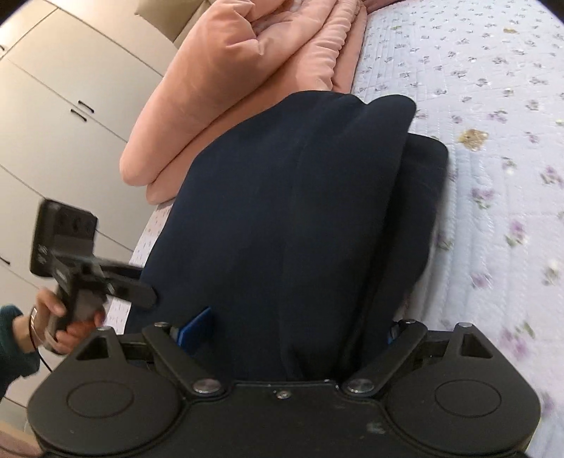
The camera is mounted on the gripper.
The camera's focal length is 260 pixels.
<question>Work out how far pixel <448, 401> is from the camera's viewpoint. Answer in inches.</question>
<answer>Its depth is about 1.7 inches.</answer>
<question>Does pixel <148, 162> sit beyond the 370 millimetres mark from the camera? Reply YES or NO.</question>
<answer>YES</answer>
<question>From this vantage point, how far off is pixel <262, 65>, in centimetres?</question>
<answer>Roughly 25.4 centimetres from the viewpoint.</answer>
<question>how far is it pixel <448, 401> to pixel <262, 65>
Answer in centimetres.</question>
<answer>Around 33.0 centimetres, point to point.</answer>
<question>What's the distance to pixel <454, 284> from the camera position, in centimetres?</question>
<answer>11.0 centimetres.</answer>
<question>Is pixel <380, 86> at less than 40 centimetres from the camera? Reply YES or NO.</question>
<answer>YES</answer>
